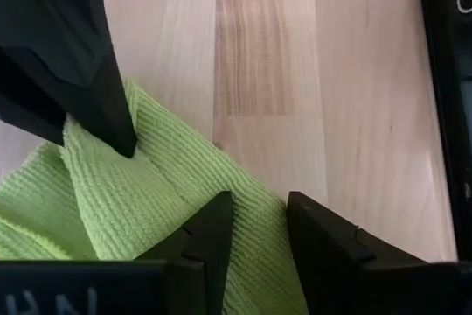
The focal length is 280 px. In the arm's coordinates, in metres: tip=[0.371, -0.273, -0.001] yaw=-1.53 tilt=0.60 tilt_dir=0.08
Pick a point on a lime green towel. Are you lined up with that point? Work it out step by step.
Lime green towel: pixel (91, 204)
Spot straight below the gripper: (258, 209)
Gap right in the image ≈ -0.055 m
Gap up in the image ≈ 0.000 m
Image right, in the arm's axes = (cos(yaw), sin(yaw)) = (cos(-1.53), sin(-1.53)) = (0.041, -0.999)
Image up, in the arm's axes = (-sin(yaw), cos(yaw)) = (0.999, 0.041)
Move = gap right · image right + gap up · image up = -0.055 · (0.041, -0.999) + 0.000 · (0.999, 0.041) = (-0.002, 0.055) m
Target = tip + move = (0.371, -0.273) + (-0.002, 0.055) = (0.369, -0.218) m
Length of the move = √((-0.002)² + 0.055²) = 0.055 m
Lined up (within 0.02 m)? 0.055 ≥ 0.02, so no
